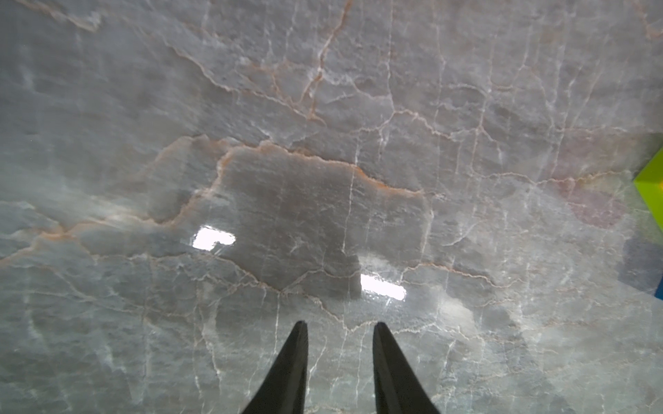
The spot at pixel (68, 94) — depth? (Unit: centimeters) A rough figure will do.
It's about 7 cm away.
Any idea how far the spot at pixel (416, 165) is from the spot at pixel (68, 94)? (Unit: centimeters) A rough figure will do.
It's about 12 cm.
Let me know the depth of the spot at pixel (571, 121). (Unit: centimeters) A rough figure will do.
Maybe 11 cm.
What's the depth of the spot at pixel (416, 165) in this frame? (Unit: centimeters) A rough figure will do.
Looks like 10 cm.
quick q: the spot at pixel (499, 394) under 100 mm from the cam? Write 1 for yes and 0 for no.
0
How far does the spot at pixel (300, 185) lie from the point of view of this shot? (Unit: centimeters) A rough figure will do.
About 9 cm.
